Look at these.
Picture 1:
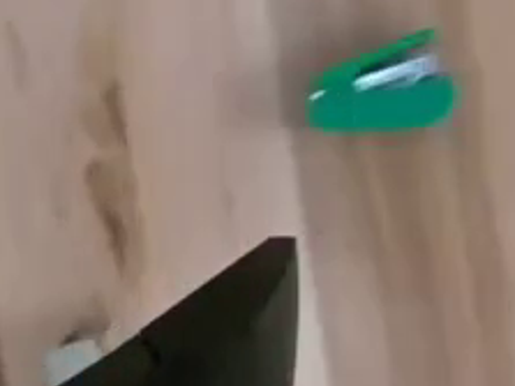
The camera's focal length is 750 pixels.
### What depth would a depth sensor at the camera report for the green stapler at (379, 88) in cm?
Roughly 18.7 cm

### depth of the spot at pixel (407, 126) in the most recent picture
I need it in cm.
Roughly 18.7 cm

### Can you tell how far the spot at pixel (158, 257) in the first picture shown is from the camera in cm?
Roughly 21.9 cm

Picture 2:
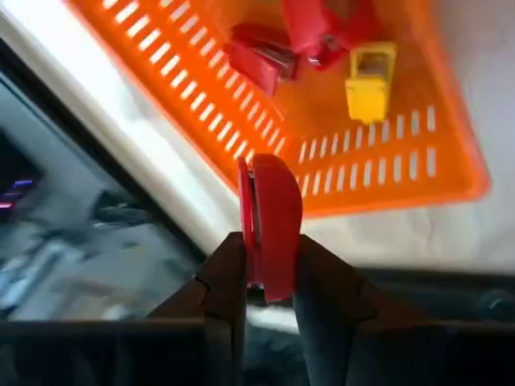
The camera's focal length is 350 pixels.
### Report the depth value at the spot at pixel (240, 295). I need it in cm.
Roughly 7.2 cm

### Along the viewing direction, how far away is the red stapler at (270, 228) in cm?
Roughly 8.9 cm

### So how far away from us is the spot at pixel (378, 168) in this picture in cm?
Roughly 16.0 cm

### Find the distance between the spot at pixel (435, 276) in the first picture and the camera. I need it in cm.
Roughly 20.8 cm

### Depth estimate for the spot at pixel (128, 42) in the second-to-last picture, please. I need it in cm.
Roughly 21.3 cm

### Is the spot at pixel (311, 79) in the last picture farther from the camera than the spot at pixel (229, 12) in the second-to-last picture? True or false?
False

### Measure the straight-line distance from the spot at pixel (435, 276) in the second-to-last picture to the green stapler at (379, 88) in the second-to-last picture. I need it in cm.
Roughly 5.8 cm

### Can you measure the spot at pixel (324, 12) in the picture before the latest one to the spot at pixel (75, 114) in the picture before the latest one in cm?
Roughly 7.5 cm

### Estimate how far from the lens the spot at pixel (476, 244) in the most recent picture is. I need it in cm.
Roughly 22.0 cm

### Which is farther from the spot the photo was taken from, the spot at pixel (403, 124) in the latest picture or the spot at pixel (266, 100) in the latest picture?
The spot at pixel (266, 100) in the latest picture

